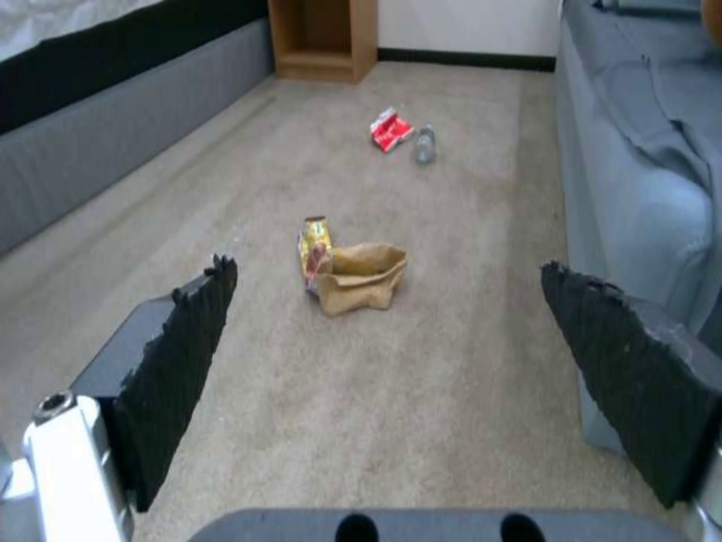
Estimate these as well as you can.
At which pixel can you see the paper bag, and how far away, in centimeters? Answer "skip" if you can't see it. (361, 282), 69.5 cm
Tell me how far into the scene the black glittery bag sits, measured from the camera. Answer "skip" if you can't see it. skip
